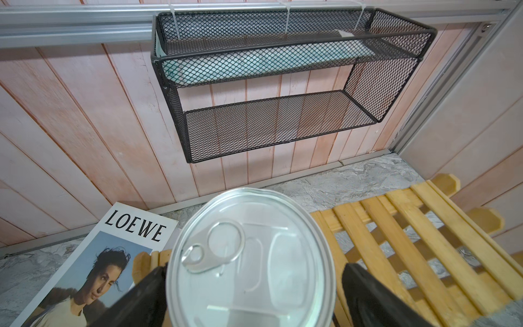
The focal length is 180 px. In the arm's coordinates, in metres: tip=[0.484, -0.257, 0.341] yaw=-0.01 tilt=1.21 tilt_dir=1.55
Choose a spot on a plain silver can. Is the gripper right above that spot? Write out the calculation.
Plain silver can: pixel (258, 240)
Going straight down, the gripper lands at: (257, 270)
Error right in the picture: about 0.001 m
Error up in the picture: about 0.010 m
Picture right, in the arm's axes = (cos(yaw), sin(yaw)) = (cos(-0.01), sin(-0.01)) = (1.000, -0.010)
Picture up, in the arm's axes = (-sin(yaw), cos(yaw)) = (0.010, 1.000)
Move = error right * picture right + error up * picture up = 0.001 * (1.000, -0.010) + 0.010 * (0.010, 1.000) = (0.001, 0.010) m
Goal = tip + move = (0.484, -0.257) + (0.001, 0.010) = (0.485, -0.247) m
Length of the move = sqrt(0.001^2 + 0.010^2) = 0.010 m
Lined up (within 0.02 m)? 0.010 < 0.02, so yes
